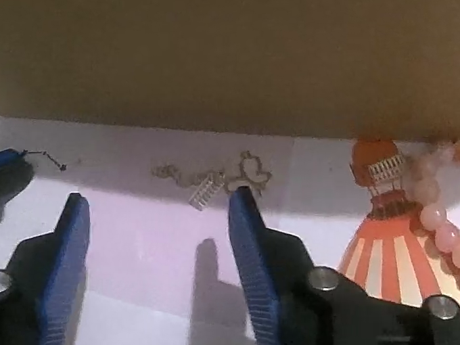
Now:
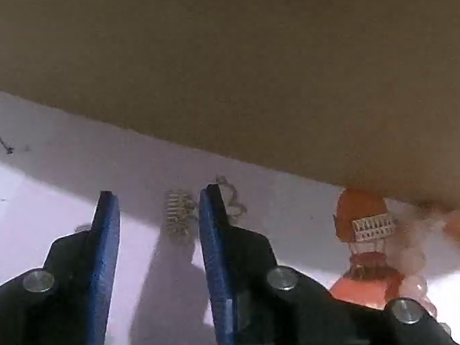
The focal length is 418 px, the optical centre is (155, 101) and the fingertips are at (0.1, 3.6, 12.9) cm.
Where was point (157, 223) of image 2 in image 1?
[196, 201]
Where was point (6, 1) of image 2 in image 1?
[34, 40]
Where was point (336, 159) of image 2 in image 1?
[345, 114]
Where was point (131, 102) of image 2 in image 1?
[155, 103]
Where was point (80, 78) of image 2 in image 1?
[112, 94]
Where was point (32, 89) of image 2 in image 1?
[73, 112]
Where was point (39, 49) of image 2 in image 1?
[70, 74]
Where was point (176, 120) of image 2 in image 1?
[196, 110]
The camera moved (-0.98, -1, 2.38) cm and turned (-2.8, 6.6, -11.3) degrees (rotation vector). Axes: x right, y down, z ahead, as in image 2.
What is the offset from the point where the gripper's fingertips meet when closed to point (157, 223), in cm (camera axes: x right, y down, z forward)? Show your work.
Same point in image 1: (196, 201)
Lens distortion: small
Without the rotation = (196, 201) rotated by (2.8, -6.6, 11.3) degrees = (130, 181)
Disparity in y = 181 - 223 = -42 px
Pixels from centre = 181 - 101 = 80 px
Depth = (focal length × move down - pixels from centre × move ahead) / disparity = (418 × (-1) - 80 × 2.38) / (-42) = (-418 - 190.4) / (-42) = -608.4 / (-42) = 14.5 cm
Right of the camera ≈ 0.1 cm
Down from the camera ≈ 4.4 cm
From the fingertips = (right, down, depth) - fingertips = (0.1, 4.4, 14.5) - (0.1, 3.6, 12.9) = (0.0, 0.8, 1.6) cm
If I closed now, would that point be between the fingertips? maybe
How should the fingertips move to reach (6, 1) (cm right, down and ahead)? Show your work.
Same point in image 1: (34, 40)
Lens distortion: too large to triangulate
Estimated depth ≈ 12.5 cm
Right of the camera ≈ -4.8 cm
Down from the camera ≈ -3.2 cm
From the fingertips = (right, down, depth) - fingertips = (-4.8, -3.2, 12.5) - (0.1, 3.6, 12.9) = (-4.9, -6.8, -0.4) cm
If I closed now, would that point be between the fingertips? no
